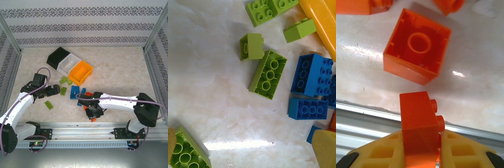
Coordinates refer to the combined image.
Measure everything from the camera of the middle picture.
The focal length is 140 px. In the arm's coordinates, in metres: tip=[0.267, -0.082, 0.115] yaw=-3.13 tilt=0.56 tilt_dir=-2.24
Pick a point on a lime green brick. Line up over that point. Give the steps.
Lime green brick: pixel (189, 154)
Going straight down, the gripper lands at: (216, 107)
Offset right in the image ≈ -0.036 m
Offset up in the image ≈ -0.049 m
Image right, in the arm's axes = (cos(yaw), sin(yaw)) = (cos(-3.13), sin(-3.13)) = (-1.000, -0.012)
Image up, in the arm's axes = (-sin(yaw), cos(yaw)) = (0.012, -1.000)
Move = offset right × image right + offset up × image up = -0.036 × (-1.000, -0.012) + (-0.049) × (0.012, -1.000) = (0.035, 0.049) m
Target = tip + move = (0.267, -0.082) + (0.035, 0.049) = (0.302, -0.033) m
Length of the move = √(0.035² + 0.049²) = 0.060 m
Lined up before moving (within 0.02 m)? 0.060 ≥ 0.02, so no
